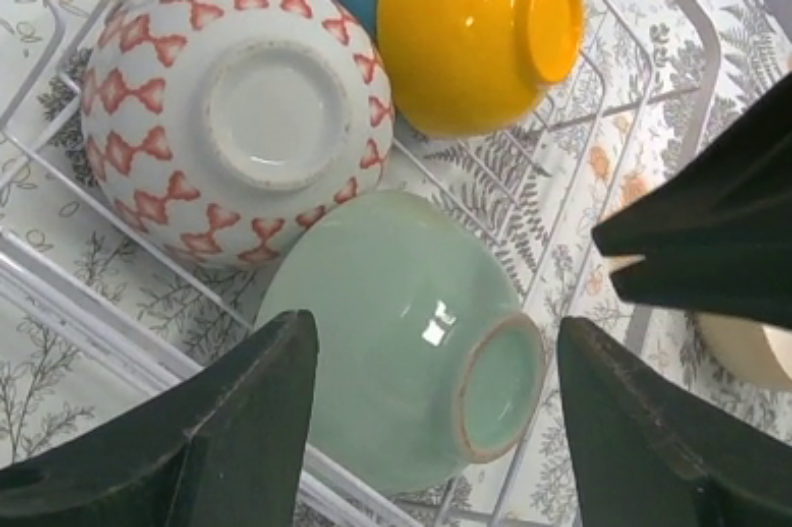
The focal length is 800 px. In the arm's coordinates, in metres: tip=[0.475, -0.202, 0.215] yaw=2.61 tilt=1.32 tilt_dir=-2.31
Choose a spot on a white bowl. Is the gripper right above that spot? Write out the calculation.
White bowl: at (239, 114)
Going straight down, the gripper lands at: (108, 431)
Error right in the picture ≈ -0.001 m
Error up in the picture ≈ 0.091 m
Picture right, in the arm's axes = (cos(yaw), sin(yaw)) = (cos(2.61), sin(2.61)) = (-0.862, 0.507)
Picture up, in the arm's axes = (-sin(yaw), cos(yaw)) = (-0.507, -0.862)
Move = error right * picture right + error up * picture up = -0.001 * (-0.862, 0.507) + 0.091 * (-0.507, -0.862) = (-0.045, -0.079) m
Target = tip + move = (0.475, -0.202) + (-0.045, -0.079) = (0.430, -0.281) m
Distance to move = sqrt((-0.045)^2 + (-0.079)^2) = 0.091 m
Lined up (within 0.02 m)? 0.091 >= 0.02, so no
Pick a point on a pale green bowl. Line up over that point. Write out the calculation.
Pale green bowl: at (428, 348)
Going straight down, the gripper lands at: (108, 431)
Error right in the picture ≈ 0.066 m
Error up in the picture ≈ 0.022 m
Picture right, in the arm's axes = (cos(yaw), sin(yaw)) = (cos(2.61), sin(2.61)) = (-0.862, 0.507)
Picture up, in the arm's axes = (-sin(yaw), cos(yaw)) = (-0.507, -0.862)
Move = error right * picture right + error up * picture up = 0.066 * (-0.862, 0.507) + 0.022 * (-0.507, -0.862) = (-0.068, 0.014) m
Target = tip + move = (0.475, -0.202) + (-0.068, 0.014) = (0.407, -0.188) m
Distance to move = sqrt((-0.068)^2 + 0.014^2) = 0.069 m
Lined up to begin with (within 0.02 m)? 0.069 >= 0.02, so no
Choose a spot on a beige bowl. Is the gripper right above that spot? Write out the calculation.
Beige bowl: at (764, 355)
Going straight down, the gripper lands at: (108, 431)
Error right in the picture ≈ 0.367 m
Error up in the picture ≈ 0.072 m
Picture right, in the arm's axes = (cos(yaw), sin(yaw)) = (cos(2.61), sin(2.61)) = (-0.862, 0.507)
Picture up, in the arm's axes = (-sin(yaw), cos(yaw)) = (-0.507, -0.862)
Move = error right * picture right + error up * picture up = 0.367 * (-0.862, 0.507) + 0.072 * (-0.507, -0.862) = (-0.353, 0.124) m
Target = tip + move = (0.475, -0.202) + (-0.353, 0.124) = (0.122, -0.078) m
Distance to move = sqrt((-0.353)^2 + 0.124^2) = 0.374 m
Lined up (within 0.02 m)? 0.374 >= 0.02, so no
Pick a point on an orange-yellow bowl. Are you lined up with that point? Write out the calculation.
Orange-yellow bowl: at (479, 9)
Going straight down, the gripper lands at: (108, 431)
Error right in the picture ≈ 0.096 m
Error up in the picture ≈ 0.174 m
Picture right, in the arm's axes = (cos(yaw), sin(yaw)) = (cos(2.61), sin(2.61)) = (-0.862, 0.507)
Picture up, in the arm's axes = (-sin(yaw), cos(yaw)) = (-0.507, -0.862)
Move = error right * picture right + error up * picture up = 0.096 * (-0.862, 0.507) + 0.174 * (-0.507, -0.862) = (-0.171, -0.101) m
Target = tip + move = (0.475, -0.202) + (-0.171, -0.101) = (0.304, -0.303) m
Distance to move = sqrt((-0.171)^2 + (-0.101)^2) = 0.199 m
Lined up (within 0.02 m)? 0.199 >= 0.02, so no
